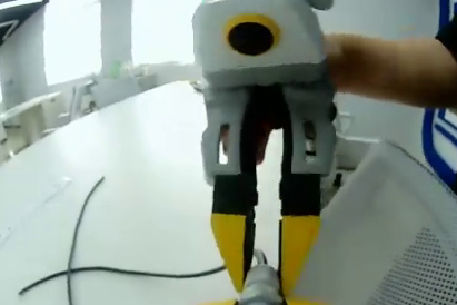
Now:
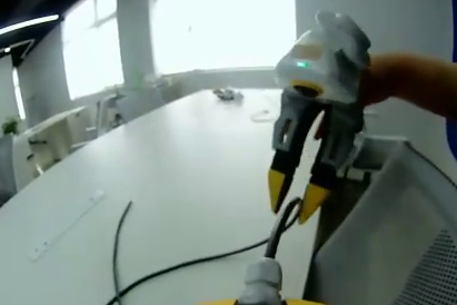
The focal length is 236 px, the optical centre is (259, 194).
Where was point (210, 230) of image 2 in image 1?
[177, 222]
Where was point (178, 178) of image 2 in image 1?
[147, 167]
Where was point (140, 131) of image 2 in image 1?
[113, 119]
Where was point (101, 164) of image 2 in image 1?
[70, 150]
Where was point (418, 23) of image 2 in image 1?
[402, 32]
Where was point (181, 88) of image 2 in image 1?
[157, 78]
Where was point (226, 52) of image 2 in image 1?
hidden
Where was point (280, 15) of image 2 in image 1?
hidden
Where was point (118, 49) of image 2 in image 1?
[98, 35]
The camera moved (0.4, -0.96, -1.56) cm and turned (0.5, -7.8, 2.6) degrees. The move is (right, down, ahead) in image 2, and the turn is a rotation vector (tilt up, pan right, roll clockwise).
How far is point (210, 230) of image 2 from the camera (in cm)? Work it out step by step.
In image 1: (177, 222)
Lens distortion: small
With the camera's turn undone = (177, 222) rotated by (-0.5, 7.8, -2.6) degrees = (213, 226)
Disparity in y = 226 - 230 = -4 px, too small to triangulate
Depth by eye ~ 45.0 cm
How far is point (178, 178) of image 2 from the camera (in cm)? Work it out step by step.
In image 1: (147, 167)
Lens distortion: too large to triangulate
Depth by eye ~ 63.0 cm
